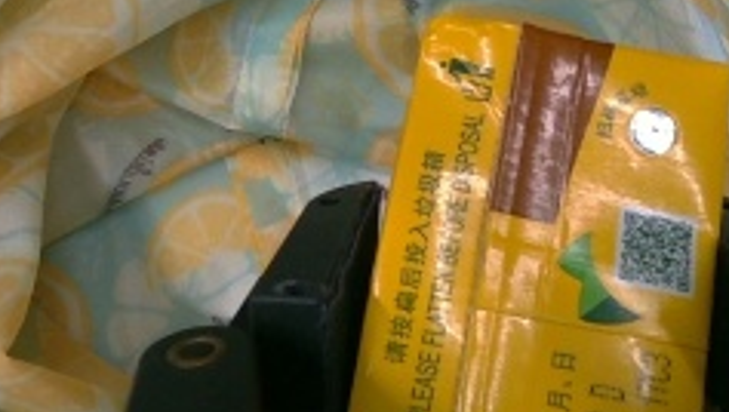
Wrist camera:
What's the spatial distance between the yellow drink carton at (558, 278) and the surface at (124, 149)? I need it in m. Tell me briefly.
=> Looks like 0.140 m.
Report the depth value at the surface at (124, 149). I need it in m. Tell me briefly.
=> Estimated at 0.177 m.
The yellow drink carton at (558, 278) is it farther from camera than the surface at (287, 44)?
=> No.
Tell me how far into the scene the surface at (641, 189) sits, measured from the camera. I need it in m. Tell me briefly.
=> Around 0.065 m.
Which object has the greater depth, the surface at (179, 345) or the surface at (192, 103)? Answer in a sentence.
=> My answer is the surface at (192, 103).
Say whether the surface at (582, 327) is located less than 0.1 m from the camera that shot this.
=> Yes.
